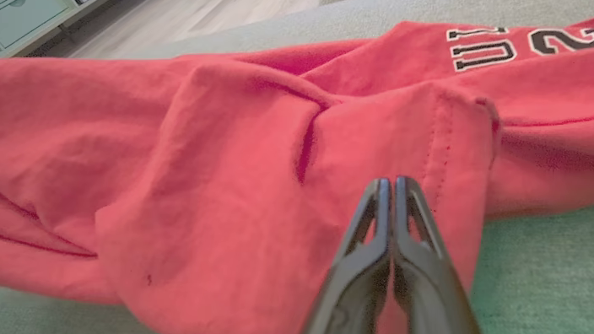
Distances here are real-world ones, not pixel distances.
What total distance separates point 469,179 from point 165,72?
0.134 meters

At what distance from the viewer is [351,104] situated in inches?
4.93

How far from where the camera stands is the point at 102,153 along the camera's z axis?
0.598ft

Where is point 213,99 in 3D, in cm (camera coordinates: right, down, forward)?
(-2.8, -2.3, 15.3)

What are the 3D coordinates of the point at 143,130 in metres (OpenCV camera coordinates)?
(-0.061, -0.015, 0.184)

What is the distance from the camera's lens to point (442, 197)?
0.100 meters

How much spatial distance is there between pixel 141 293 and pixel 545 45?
0.160 m

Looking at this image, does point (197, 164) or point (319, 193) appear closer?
point (319, 193)

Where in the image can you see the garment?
(183, 157)

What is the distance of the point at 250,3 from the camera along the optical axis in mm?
1886

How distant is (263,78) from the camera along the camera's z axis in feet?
0.486

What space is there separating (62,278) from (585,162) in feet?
0.593

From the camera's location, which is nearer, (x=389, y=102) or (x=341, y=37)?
(x=389, y=102)

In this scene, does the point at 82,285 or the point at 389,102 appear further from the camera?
the point at 82,285

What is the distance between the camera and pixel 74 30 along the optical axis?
270.7 centimetres

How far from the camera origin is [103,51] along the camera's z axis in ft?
7.026

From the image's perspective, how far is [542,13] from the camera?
212 mm
